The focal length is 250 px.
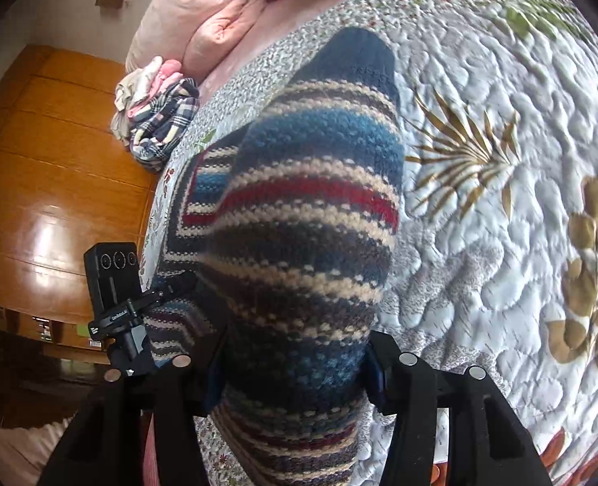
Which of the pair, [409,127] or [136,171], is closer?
[409,127]

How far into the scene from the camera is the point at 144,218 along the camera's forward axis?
1.747 metres

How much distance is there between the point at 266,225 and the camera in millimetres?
77

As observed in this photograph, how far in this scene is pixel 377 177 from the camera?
0.079 meters

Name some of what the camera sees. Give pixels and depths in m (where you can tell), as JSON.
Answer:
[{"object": "quilt", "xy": [495, 236], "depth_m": 0.094}, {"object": "wooden wardrobe", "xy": [51, 167]}, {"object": "pink duvet", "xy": [209, 18]}]

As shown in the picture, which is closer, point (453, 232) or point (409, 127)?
point (453, 232)

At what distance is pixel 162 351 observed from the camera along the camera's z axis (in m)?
0.163

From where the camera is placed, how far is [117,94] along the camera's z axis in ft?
1.801

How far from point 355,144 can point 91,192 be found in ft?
7.010

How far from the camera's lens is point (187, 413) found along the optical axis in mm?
50

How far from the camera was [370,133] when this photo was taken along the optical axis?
8.0 centimetres

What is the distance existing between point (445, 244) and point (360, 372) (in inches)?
3.18

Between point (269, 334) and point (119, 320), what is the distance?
17.1 cm

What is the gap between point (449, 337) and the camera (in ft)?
0.330

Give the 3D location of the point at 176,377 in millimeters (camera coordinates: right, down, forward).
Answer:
(-38, 42, 62)

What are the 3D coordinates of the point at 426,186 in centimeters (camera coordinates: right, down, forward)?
(7.5, -3.3, 12.9)

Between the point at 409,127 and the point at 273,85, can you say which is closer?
the point at 409,127

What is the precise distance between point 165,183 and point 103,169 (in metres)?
1.528
